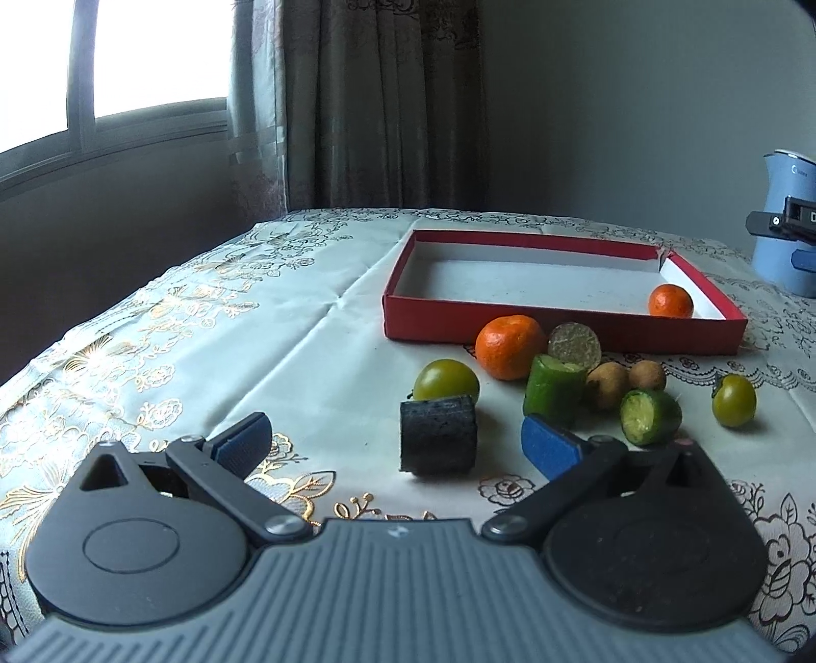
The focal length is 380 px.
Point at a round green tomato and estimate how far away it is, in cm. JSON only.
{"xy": [447, 380], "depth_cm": 19.4}
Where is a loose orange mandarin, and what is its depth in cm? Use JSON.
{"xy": [510, 347], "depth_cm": 21.9}
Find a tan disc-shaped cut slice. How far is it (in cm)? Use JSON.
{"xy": [575, 346], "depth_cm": 21.0}
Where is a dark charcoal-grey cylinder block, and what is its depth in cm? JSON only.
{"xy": [439, 436], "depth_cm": 15.5}
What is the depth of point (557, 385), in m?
0.186
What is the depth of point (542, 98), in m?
1.087
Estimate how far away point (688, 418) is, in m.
0.183
